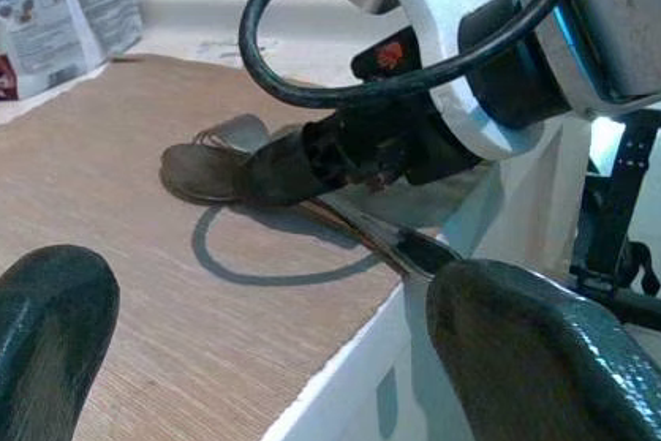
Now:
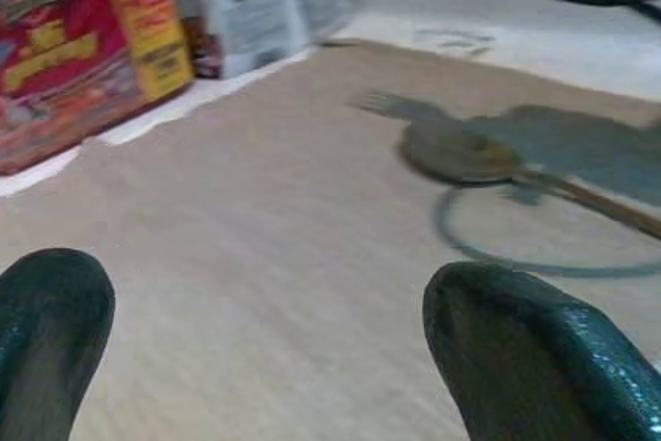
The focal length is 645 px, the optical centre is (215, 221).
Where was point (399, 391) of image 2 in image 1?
[156, 381]
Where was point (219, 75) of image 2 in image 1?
[14, 96]
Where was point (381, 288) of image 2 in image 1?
[149, 288]
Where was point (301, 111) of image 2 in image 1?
[90, 126]
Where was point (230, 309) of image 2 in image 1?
hidden
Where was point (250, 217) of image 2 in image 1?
[33, 234]
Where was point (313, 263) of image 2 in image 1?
hidden
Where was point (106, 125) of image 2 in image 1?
out of view
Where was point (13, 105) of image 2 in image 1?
out of view
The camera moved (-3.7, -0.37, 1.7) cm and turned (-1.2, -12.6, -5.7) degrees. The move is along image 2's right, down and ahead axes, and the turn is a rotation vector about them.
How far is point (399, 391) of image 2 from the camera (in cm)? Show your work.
Match in image 1: (156, 381)
Lens distortion: small
Corrected for the turn = (156, 381) rotated by (1.2, 12.6, 5.7) degrees = (283, 367)
Parallax in x = 283 − 399 = -116 px
Pixels from centre = 283 − 215 = 68 px
Depth = (focal length × move right − pixels from centre × move ahead) / parallax = (645 × (-3.7) − 68 × 1.7) / (-116) = (-2386.5 − 115.6) / (-116) = -2502.1 / (-116) = 21.6 cm
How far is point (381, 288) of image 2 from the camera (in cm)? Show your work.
Match in image 1: (149, 288)
Lens distortion: small
Corrected for the turn = (149, 288) rotated by (1.2, 12.6, 5.7) degrees = (286, 275)
Parallax in x = 286 − 381 = -95 px
Pixels from centre = 286 − 215 = 71 px
Depth = (focal length × move right − pixels from centre × move ahead) / parallax = (645 × (-3.7) − 71 × 1.7) / (-95) = (-2386.5 − 120.7) / (-95) = -2507.2 / (-95) = 26.4 cm
